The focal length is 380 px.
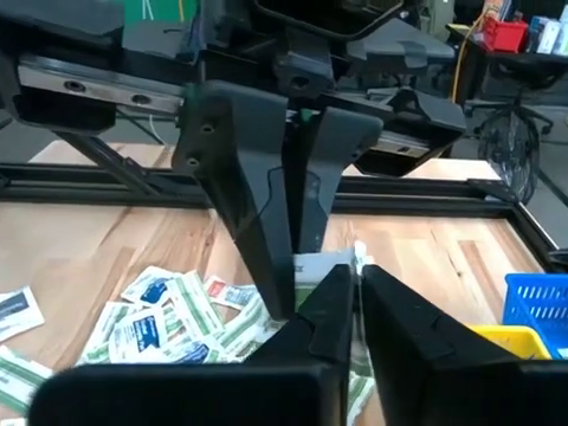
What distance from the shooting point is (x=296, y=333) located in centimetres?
6.6

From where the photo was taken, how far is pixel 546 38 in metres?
1.699

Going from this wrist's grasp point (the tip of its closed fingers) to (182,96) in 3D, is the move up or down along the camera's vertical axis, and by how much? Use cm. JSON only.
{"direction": "up", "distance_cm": 6.0}

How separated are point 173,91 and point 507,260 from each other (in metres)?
0.457

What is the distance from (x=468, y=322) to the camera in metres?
0.375

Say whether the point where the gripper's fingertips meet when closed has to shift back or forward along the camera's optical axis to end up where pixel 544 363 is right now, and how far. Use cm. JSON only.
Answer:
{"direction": "back", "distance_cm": 7.5}

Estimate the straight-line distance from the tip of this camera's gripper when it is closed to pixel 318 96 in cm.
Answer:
7.7

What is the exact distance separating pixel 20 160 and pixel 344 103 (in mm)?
596

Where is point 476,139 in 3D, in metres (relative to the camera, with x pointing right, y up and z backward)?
(1.302, 0.501, -2.458)

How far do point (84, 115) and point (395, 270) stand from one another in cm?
36.6

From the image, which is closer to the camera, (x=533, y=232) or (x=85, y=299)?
(x=85, y=299)

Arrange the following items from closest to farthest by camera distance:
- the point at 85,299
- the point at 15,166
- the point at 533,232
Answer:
the point at 85,299, the point at 533,232, the point at 15,166

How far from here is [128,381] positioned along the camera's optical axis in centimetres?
3.6

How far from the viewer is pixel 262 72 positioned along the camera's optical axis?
144mm

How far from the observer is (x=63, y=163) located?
2.008 feet

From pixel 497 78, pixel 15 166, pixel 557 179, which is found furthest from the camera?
pixel 497 78

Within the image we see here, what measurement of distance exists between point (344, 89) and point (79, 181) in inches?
19.51

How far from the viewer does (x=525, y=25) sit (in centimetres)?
171.9

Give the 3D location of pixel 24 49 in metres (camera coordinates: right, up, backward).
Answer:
(-0.078, 0.049, -0.123)

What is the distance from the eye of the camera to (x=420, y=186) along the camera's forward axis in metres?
0.566

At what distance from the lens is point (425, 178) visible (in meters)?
0.607

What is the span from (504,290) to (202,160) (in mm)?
398

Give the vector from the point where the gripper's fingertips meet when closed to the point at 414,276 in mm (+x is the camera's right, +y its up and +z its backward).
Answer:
(130, -55, -324)

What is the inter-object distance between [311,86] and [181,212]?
1.353 feet

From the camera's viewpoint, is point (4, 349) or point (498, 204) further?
point (498, 204)

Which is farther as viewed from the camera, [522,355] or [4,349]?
[4,349]

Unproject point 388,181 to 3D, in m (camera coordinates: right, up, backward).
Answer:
(0.162, 0.048, -0.575)
